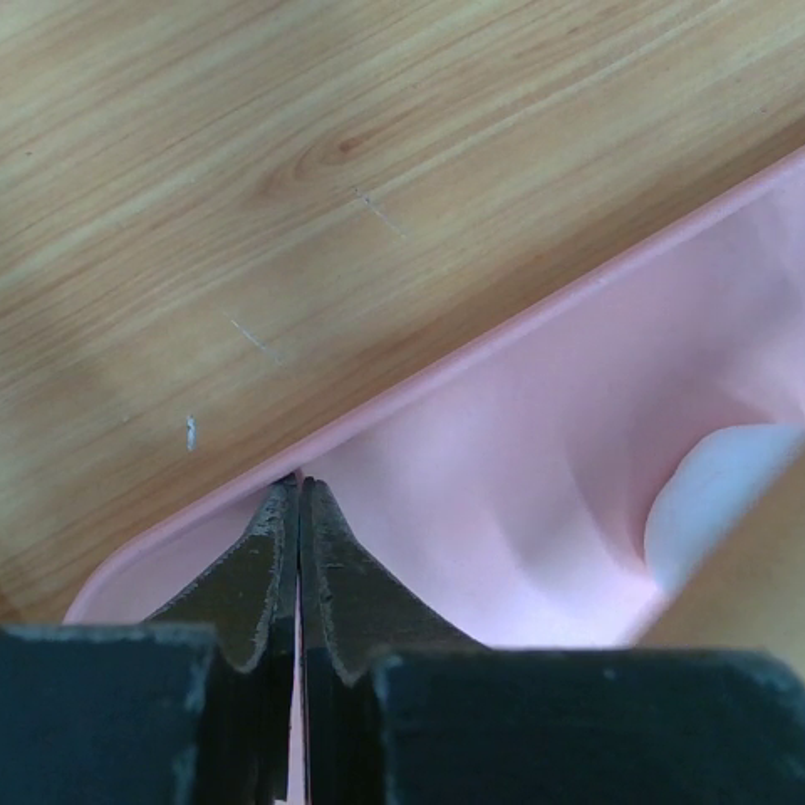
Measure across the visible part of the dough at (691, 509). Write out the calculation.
True size ≈ 4.5 cm
Edge pixels: (646, 562), (769, 422)
Size in pixels = √((769 − 646)² + (562 − 422)²) = 186 px
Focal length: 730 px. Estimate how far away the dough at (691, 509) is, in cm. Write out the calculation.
Distance from the camera = focal length × true size ÷ size in pixels = 730 × 4.5 ÷ 186 = 17.7 cm
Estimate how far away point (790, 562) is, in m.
0.121
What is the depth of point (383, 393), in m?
0.154
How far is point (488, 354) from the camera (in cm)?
15.6
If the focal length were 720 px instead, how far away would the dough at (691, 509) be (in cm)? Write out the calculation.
Distance from the camera = focal length × true size ÷ size in pixels = 720 × 4.5 ÷ 186 = 17.4 cm
